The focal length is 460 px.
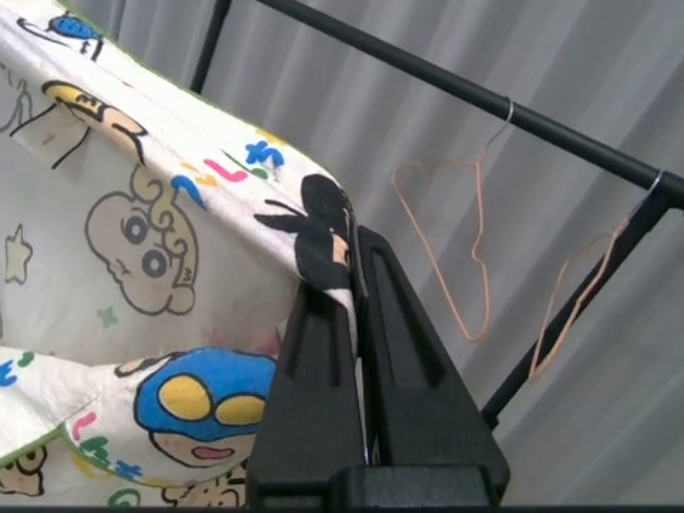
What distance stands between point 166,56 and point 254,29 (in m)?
0.37

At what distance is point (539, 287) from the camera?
115.3 centimetres

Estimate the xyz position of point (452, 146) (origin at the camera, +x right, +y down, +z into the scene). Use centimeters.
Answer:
(28.1, -28.6, 120.0)

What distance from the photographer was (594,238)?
108.9cm

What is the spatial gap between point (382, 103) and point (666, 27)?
0.62m

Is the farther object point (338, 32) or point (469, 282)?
point (469, 282)

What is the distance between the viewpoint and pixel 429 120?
1212 millimetres

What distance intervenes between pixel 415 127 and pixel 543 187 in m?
0.35

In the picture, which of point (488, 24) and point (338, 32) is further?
point (488, 24)

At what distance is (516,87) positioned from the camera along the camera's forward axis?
1106 mm

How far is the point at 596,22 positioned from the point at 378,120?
0.53 m

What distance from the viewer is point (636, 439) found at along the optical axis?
1.11 metres

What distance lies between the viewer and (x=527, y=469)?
4.030 ft

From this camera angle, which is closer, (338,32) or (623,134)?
(338,32)

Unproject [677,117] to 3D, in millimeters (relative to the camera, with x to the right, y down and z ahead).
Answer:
(699, -291, 995)

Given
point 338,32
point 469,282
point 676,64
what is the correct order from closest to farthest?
1. point 338,32
2. point 676,64
3. point 469,282

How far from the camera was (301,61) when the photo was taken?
133.2 cm

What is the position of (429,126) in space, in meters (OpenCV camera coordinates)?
(0.226, -0.343, 1.215)

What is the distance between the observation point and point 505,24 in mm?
1094

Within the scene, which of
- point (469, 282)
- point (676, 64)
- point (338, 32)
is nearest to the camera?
point (338, 32)

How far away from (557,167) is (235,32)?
3.351 feet

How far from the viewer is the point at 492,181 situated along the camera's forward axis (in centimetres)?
117.1

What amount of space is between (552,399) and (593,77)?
0.76 metres
